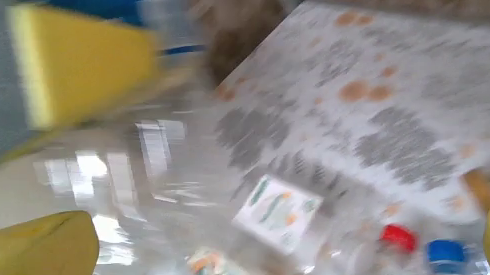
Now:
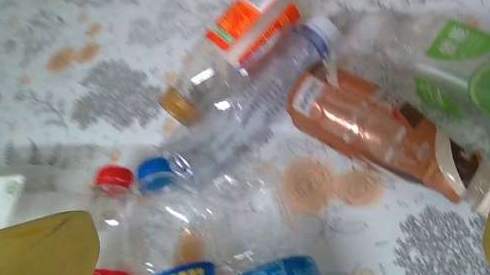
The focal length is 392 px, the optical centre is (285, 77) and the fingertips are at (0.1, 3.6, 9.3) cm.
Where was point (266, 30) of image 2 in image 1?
out of view
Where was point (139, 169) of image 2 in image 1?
[429, 245]
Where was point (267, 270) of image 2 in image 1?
out of view
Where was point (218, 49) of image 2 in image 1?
out of view
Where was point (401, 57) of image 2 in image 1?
out of view
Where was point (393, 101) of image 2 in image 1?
out of view
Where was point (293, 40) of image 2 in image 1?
out of view
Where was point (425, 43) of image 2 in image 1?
out of view
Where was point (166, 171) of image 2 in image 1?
[459, 261]
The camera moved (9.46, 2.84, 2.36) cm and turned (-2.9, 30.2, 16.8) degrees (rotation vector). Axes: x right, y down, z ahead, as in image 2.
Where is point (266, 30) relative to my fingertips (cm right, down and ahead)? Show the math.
In image 1: out of view, so can't triangulate
Estimated depth ≈ 35.0 cm
Right of the camera = (x − centre x) × depth ÷ focal length = (266 − 285) × 35.0 ÷ 392 = -1.7 cm
Down from the camera = (y − centre y) × depth ÷ focal length = (30 − 77) × 35.0 ÷ 392 = -4.2 cm
From the fingertips = (right, down, depth) − fingertips = (-1.7, -4.2, 35.0) − (0.1, 3.6, 9.3) = (-1.8, -7.8, 25.7) cm
Would the fingertips close on that exact spot? no
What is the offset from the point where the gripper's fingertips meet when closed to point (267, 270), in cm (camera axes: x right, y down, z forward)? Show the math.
In image 1: out of view, so can't triangulate
Estimated depth ≈ 22.6 cm
Right of the camera = (x − centre x) × depth ÷ focal length = (267 − 285) × 22.6 ÷ 392 = -1.0 cm
Down from the camera = (y − centre y) × depth ÷ focal length = (270 − 77) × 22.6 ÷ 392 = 11.1 cm
From the fingertips = (right, down, depth) − fingertips = (-1.0, 11.1, 22.6) − (0.1, 3.6, 9.3) = (-1.1, 7.5, 13.3) cm
Would the fingertips close on that exact spot? no
